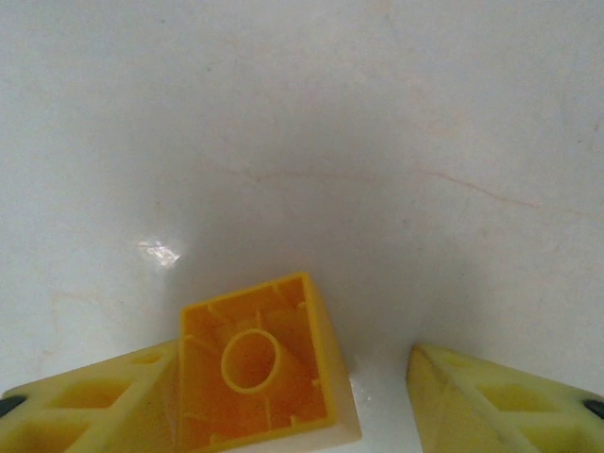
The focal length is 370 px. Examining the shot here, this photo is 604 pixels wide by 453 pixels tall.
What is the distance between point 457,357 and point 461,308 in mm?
13

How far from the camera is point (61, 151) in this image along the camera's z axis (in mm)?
89

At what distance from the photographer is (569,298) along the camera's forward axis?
3.43 inches

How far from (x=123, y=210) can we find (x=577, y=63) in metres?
0.11

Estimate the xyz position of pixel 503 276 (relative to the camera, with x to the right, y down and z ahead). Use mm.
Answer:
(48, 12, 87)

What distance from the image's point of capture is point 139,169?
0.09 m

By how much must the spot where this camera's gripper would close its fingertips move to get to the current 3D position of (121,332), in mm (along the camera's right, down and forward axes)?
(-49, -5, 4)

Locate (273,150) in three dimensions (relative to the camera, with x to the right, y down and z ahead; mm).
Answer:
(-6, -17, 85)

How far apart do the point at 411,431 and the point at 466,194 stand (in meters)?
0.06

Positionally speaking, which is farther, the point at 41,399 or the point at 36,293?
the point at 36,293

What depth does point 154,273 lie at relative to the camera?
0.09 metres

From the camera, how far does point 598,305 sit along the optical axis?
87mm

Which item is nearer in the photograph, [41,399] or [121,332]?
[41,399]

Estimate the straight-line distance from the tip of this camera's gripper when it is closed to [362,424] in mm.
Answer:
25

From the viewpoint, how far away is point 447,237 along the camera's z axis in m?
0.09

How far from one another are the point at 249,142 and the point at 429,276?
0.174 ft

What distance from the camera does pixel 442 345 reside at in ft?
0.30

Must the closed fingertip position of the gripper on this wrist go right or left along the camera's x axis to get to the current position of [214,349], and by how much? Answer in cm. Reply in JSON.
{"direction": "left", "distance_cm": 2.1}

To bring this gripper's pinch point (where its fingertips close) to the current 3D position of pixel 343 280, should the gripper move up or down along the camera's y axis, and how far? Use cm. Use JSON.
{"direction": "up", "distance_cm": 2.0}

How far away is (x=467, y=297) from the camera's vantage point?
0.292ft

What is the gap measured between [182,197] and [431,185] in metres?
0.06

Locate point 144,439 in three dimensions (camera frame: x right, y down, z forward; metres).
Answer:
(-0.027, 0.037, 0.064)

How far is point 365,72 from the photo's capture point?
8.0 centimetres

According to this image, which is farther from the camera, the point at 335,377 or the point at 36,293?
the point at 36,293

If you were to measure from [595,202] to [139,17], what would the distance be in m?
0.11
